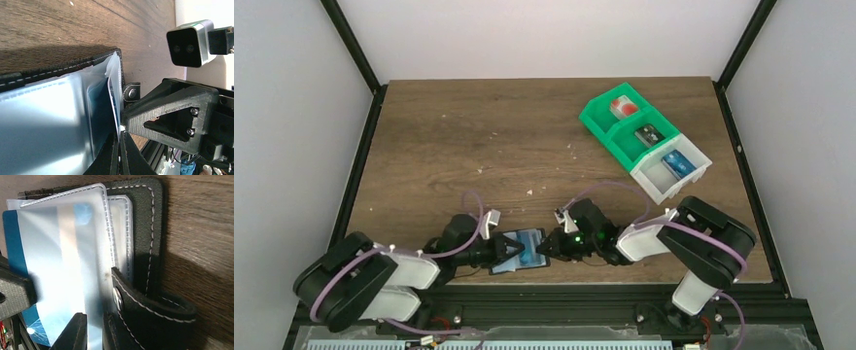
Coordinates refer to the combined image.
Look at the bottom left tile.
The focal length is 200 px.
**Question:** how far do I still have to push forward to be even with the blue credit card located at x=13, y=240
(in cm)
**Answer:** 2.7 cm

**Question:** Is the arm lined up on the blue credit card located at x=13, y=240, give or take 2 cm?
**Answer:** no

